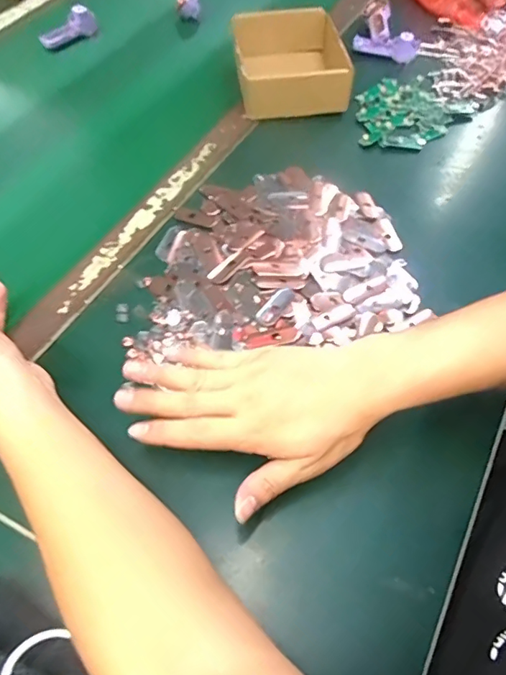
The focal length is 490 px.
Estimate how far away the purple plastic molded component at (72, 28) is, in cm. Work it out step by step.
Edge pixels: (49, 51), (92, 11)
Physical span ≈ 8.7 cm
Span in pixels = √((92 - 49)² + (51 - 11)²) = 59 px
Distance = focal length · physical span / span in pixels = 490 · 8.7 / 59 = 72.3 cm
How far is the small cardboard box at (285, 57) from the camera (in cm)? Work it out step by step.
Edge pixels: (236, 66), (353, 66)
Physical span ≈ 15.9 cm
Span in pixels = 353 - 236 = 117 px
Distance = focal length · physical span / span in pixels = 490 · 15.9 / 117 = 66.6 cm
